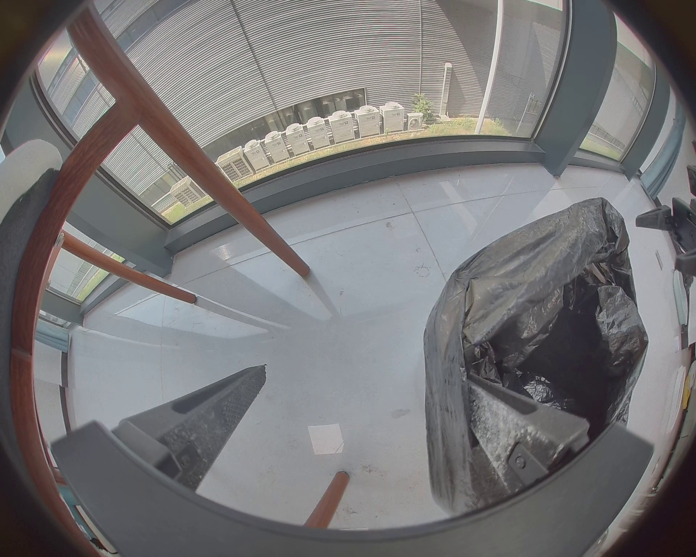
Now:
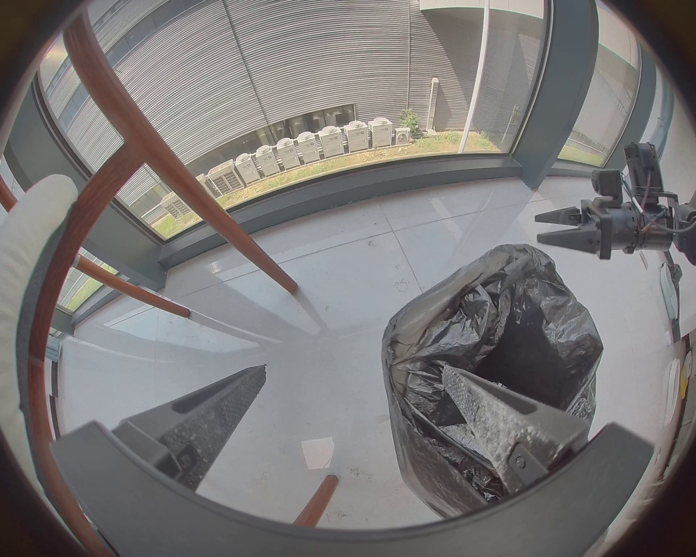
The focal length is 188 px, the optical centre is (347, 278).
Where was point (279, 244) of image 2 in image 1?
[291, 225]
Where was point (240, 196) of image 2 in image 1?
[250, 180]
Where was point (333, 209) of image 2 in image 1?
[347, 190]
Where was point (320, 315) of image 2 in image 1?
[333, 300]
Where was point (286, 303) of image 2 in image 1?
[297, 287]
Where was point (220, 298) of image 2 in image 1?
[227, 283]
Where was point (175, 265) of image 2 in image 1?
[182, 250]
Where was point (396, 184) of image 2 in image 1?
[414, 164]
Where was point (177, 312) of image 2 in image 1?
[184, 298]
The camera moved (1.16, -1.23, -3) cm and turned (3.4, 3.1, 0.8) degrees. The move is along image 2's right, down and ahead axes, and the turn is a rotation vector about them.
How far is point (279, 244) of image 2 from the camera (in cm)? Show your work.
Match in image 1: (291, 225)
Lens distortion: small
With the camera's turn undone = (291, 225) rotated by (-3.4, -3.1, -0.8) degrees = (280, 237)
Disparity in y = 237 − 244 = -7 px, too small to triangulate
Estimated depth ≈ 50.3 cm
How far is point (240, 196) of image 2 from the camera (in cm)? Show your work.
Match in image 1: (250, 180)
Lens distortion: too large to triangulate
Estimated depth ≈ 50.7 cm
